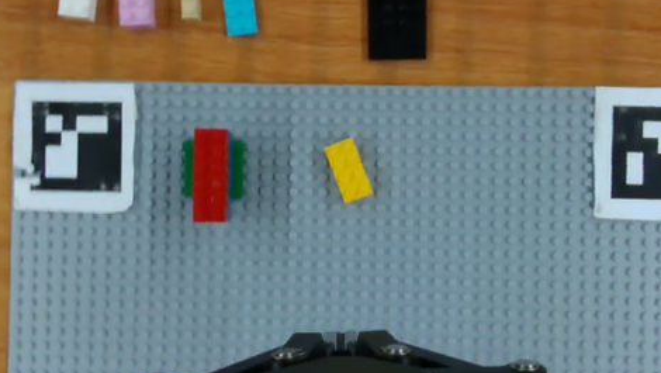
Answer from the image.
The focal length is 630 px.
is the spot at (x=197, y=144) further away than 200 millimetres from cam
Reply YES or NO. YES.
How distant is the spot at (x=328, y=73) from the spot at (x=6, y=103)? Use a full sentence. The vector from the spot at (x=6, y=103) to the spot at (x=328, y=73) has a length of 180 millimetres.
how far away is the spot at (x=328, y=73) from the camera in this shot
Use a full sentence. The estimated depth of the spot at (x=328, y=73) from the camera is 350 millimetres.
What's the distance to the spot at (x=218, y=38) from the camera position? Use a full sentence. The depth of the spot at (x=218, y=38) is 353 millimetres.
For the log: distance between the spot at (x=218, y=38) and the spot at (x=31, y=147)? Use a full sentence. The direct distance between the spot at (x=218, y=38) and the spot at (x=31, y=147) works out to 119 millimetres.
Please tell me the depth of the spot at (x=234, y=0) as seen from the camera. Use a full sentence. From the lens, the spot at (x=234, y=0) is about 347 millimetres away.
